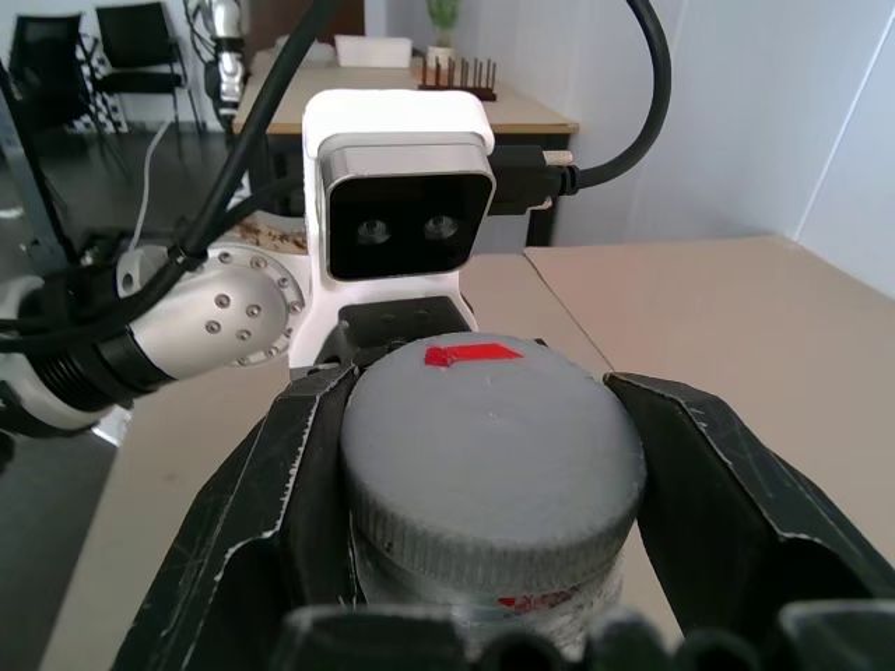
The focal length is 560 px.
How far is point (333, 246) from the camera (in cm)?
14.4
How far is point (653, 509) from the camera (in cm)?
8.1
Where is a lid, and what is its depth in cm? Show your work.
Position in the image: (492, 442)
Endpoints: (346, 462), (643, 462)
Span in the image = 643 - 346 = 297 px
True span ~ 4.3 cm
Depth = focal length * true span / span in the image = 560 * 4.3 / 297 = 8.1 cm
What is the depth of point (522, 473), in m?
0.077
